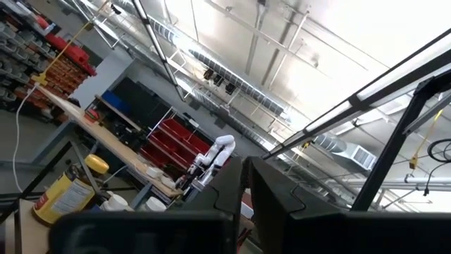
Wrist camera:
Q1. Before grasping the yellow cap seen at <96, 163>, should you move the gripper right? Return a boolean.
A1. false

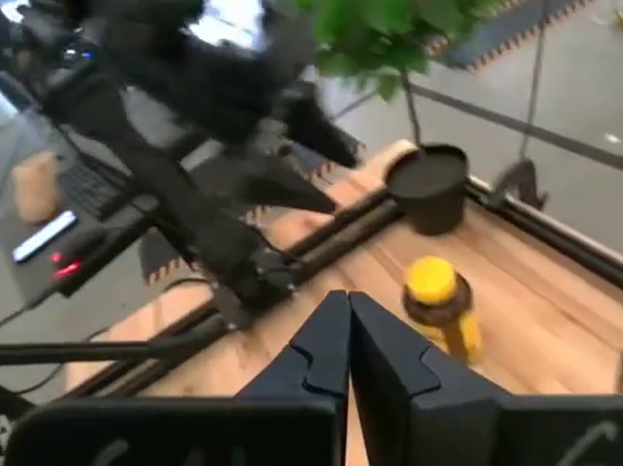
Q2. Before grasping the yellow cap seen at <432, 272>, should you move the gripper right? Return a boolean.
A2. true

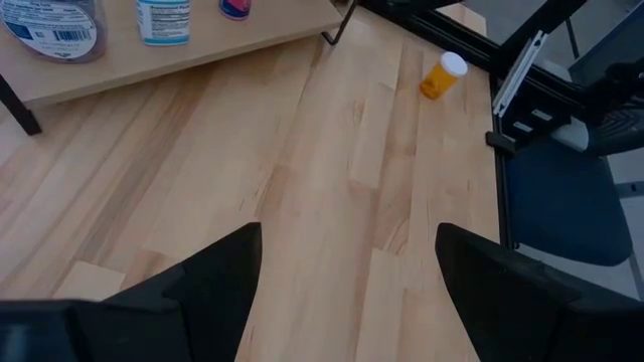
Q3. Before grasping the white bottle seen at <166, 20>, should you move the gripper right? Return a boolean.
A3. false

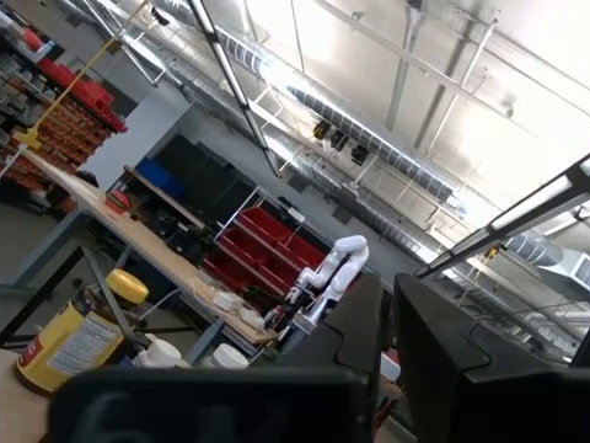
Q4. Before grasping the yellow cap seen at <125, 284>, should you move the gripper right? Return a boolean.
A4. false

